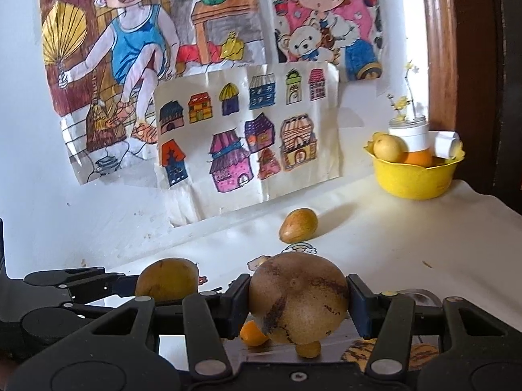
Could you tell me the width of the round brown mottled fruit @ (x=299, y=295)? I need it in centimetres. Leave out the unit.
4.2
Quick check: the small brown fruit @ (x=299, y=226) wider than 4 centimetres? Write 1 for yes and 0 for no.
1
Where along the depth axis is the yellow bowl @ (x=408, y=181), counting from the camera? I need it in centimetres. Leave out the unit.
55.1
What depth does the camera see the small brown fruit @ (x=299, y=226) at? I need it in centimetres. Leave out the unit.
49.6
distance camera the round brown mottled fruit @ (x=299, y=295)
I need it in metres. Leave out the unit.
0.114
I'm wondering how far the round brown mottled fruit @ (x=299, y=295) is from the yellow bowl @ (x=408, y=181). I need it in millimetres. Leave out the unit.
493
